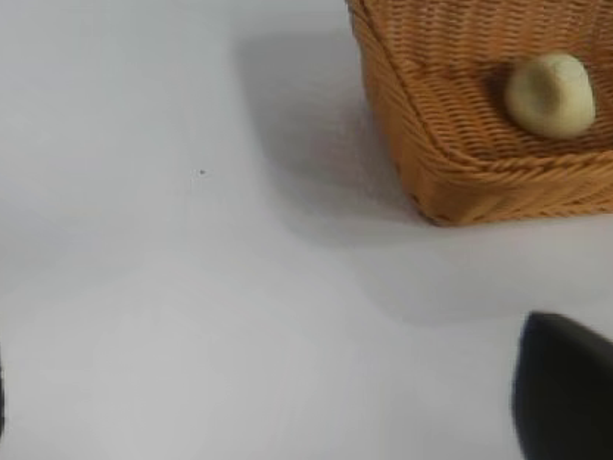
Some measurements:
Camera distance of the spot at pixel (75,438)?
approximately 37.2 centimeters
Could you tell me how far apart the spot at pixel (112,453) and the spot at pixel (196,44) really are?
approximately 31.0 centimeters
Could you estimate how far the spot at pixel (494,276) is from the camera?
approximately 47.6 centimeters
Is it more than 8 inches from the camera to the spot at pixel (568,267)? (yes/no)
yes
